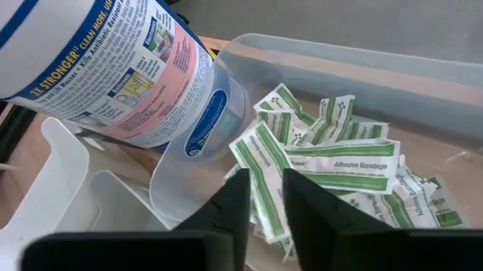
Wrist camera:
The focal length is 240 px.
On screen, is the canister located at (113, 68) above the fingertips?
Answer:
Yes.
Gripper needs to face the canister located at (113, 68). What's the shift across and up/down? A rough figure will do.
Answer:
Aligning the claw with the canister located at (113, 68) in the gripper frame takes 80 mm to the left and 44 mm up.
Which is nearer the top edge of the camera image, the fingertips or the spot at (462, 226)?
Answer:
The fingertips are nearer the top of the camera image than the spot at (462, 226).
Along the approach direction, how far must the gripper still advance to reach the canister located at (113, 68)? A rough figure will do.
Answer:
Along where the gripper points, the separation between its tips and the canister located at (113, 68) is 36 mm.
